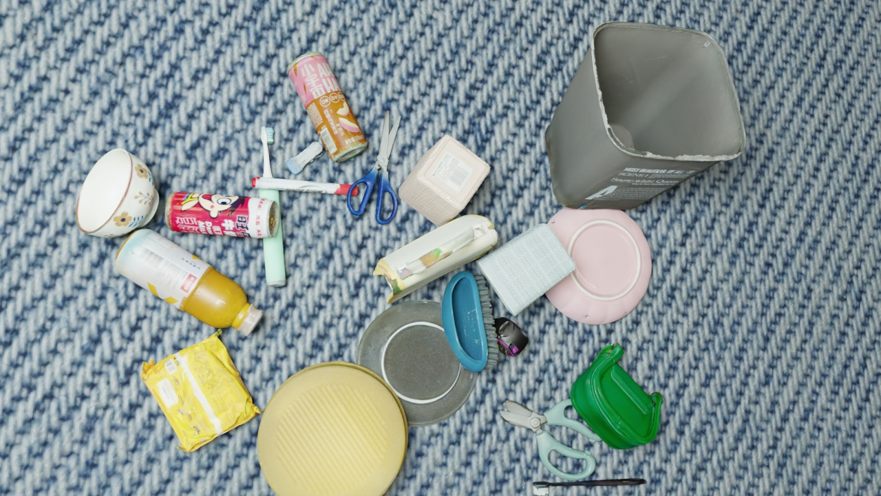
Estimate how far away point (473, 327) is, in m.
0.85
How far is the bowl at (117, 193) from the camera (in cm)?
80.0
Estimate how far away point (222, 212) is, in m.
0.80
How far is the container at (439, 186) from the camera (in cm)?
88.5
